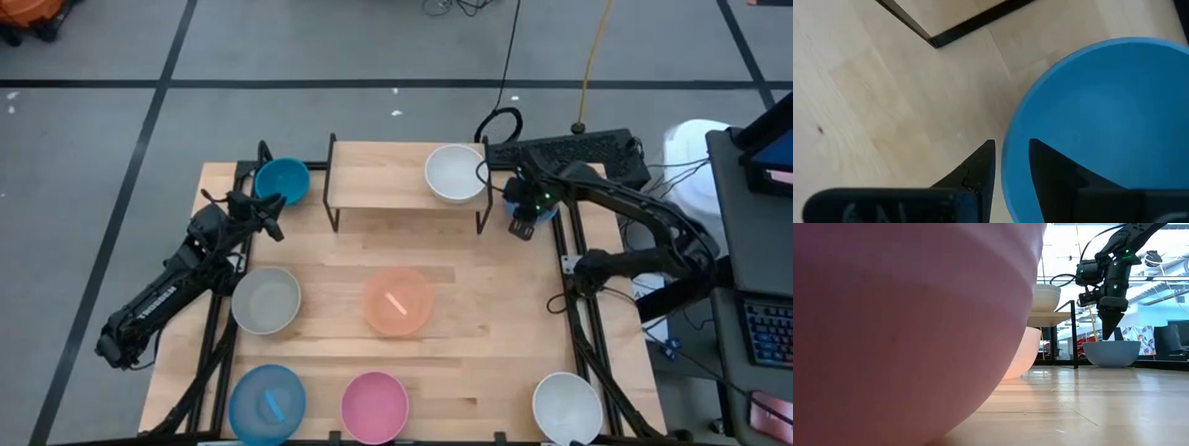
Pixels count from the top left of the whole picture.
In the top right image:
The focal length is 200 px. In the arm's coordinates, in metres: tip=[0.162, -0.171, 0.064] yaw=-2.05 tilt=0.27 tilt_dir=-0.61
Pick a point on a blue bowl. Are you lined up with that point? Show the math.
Blue bowl: at (1102, 118)
Going straight down, the gripper lands at: (1008, 142)
Error right in the picture ≈ 0.088 m
Error up in the picture ≈ 0.008 m
Picture right, in the arm's axes = (cos(yaw), sin(yaw)) = (cos(-2.05), sin(-2.05)) = (-0.461, -0.887)
Picture up, in the arm's axes = (-sin(yaw), cos(yaw)) = (0.887, -0.461)
Move = error right * picture right + error up * picture up = 0.088 * (-0.461, -0.887) + 0.008 * (0.887, -0.461) = (-0.033, -0.082) m
New position = tip + move = (0.162, -0.171) + (-0.033, -0.082) = (0.129, -0.253) m
Length of the move = sqrt((-0.033)^2 + (-0.082)^2) = 0.088 m
Lined up (within 0.02 m)? 0.088 >= 0.02, so no
